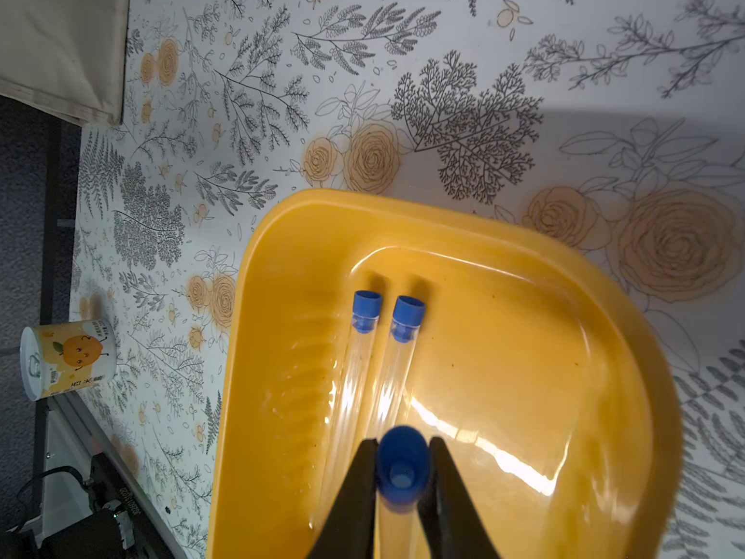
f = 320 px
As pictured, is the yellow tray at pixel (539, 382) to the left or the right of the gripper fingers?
Right
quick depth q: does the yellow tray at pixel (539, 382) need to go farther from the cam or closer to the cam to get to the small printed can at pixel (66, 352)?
Farther
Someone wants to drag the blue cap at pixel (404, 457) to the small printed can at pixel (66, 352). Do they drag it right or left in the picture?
Left
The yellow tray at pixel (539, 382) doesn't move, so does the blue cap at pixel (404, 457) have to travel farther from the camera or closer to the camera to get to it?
Farther
